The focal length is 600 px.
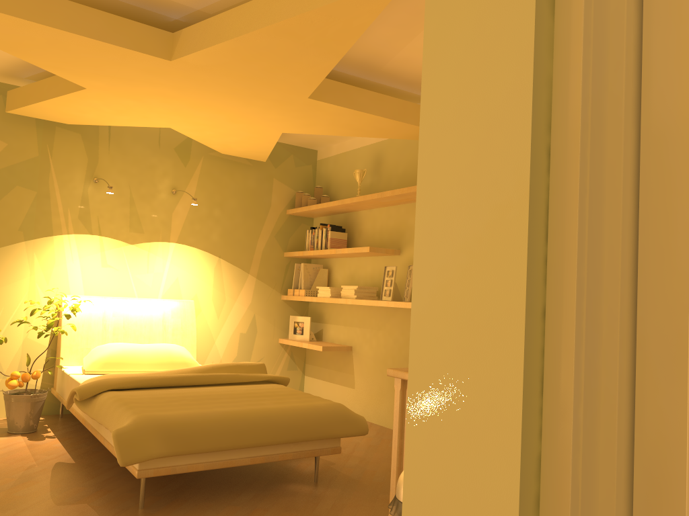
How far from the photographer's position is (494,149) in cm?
127

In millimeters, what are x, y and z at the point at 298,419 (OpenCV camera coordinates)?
(-226, 792, 2921)

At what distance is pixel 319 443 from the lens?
3040mm

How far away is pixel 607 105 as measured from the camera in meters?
1.22

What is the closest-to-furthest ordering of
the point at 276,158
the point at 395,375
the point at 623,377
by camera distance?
1. the point at 623,377
2. the point at 395,375
3. the point at 276,158

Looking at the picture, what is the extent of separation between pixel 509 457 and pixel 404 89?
3.23 m

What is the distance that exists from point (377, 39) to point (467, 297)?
2343 mm

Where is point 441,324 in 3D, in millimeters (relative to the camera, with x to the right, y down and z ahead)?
(221, 151, 1363)

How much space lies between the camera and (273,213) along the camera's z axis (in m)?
5.52

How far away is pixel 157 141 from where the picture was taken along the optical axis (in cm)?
492

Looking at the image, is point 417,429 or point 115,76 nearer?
point 417,429

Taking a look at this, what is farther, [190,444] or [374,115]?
[374,115]

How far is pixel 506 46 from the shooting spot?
1268 mm

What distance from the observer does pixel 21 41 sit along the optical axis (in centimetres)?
293

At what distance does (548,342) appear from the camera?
46.9 inches

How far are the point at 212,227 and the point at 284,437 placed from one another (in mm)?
2711

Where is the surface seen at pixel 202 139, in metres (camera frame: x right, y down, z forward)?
(-1.10, -0.92, 4.64)

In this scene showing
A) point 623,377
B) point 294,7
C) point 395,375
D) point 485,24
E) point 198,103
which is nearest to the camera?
point 623,377

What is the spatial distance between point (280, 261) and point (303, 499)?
2.92m

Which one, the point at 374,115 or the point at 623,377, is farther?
the point at 374,115

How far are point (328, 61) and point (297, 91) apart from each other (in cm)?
49

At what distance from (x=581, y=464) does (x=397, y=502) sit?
27.8 inches

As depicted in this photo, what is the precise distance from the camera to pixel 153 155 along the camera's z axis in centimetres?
490
